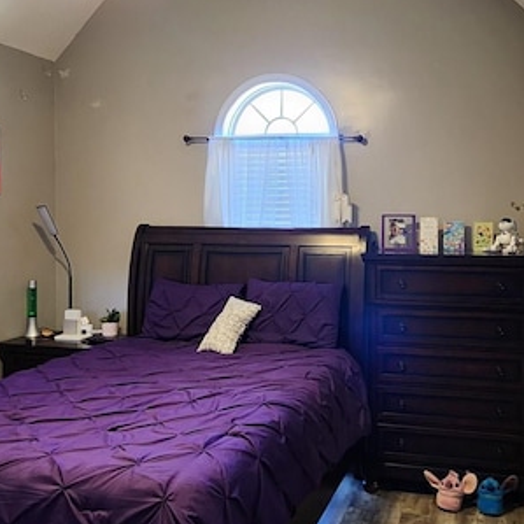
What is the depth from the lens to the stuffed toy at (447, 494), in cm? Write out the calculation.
Opposite edges: (424, 477), (478, 477)
Real size across the view ~ 28.0 cm
Size in pixels = 478 - 424 = 54 px
Focal length ~ 620 px
Depth = focal length * real size / size in pixels = 620 * 28.0 / 54 = 321.5 cm
